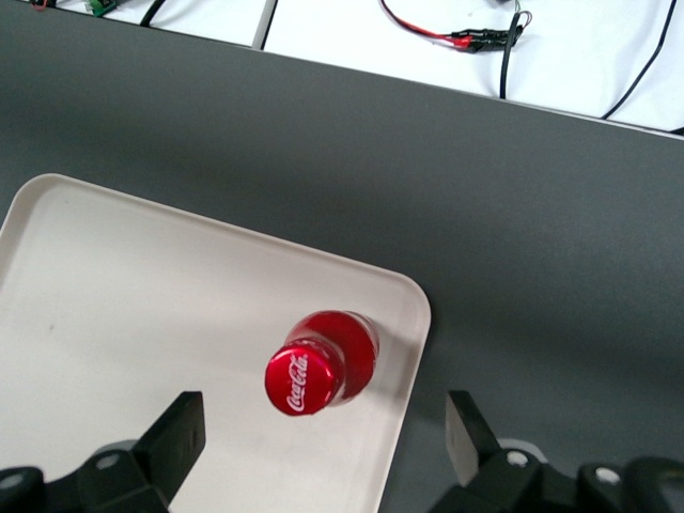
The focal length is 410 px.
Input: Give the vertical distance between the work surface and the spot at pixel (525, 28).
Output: 0.0 cm
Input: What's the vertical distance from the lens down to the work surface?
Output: 33.7 cm
